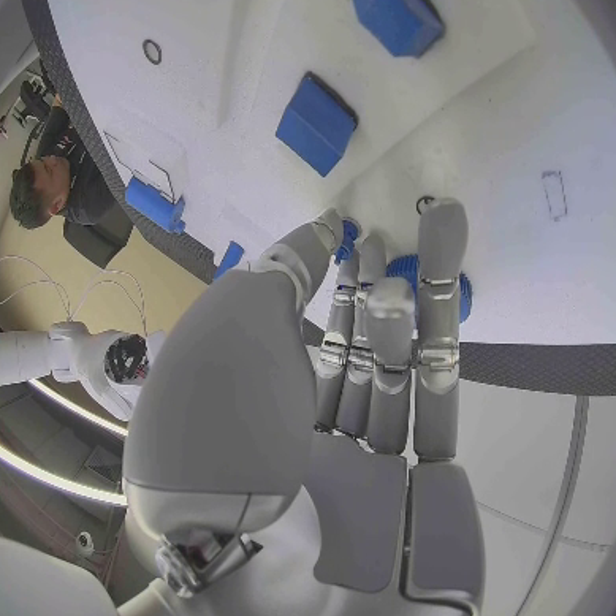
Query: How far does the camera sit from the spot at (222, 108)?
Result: Approx. 81 millimeters.
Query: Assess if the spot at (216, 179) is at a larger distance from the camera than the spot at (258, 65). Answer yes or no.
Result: Yes.
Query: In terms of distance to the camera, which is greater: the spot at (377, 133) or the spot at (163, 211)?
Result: The spot at (163, 211).
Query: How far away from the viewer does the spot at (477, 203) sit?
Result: Approx. 68 millimeters.
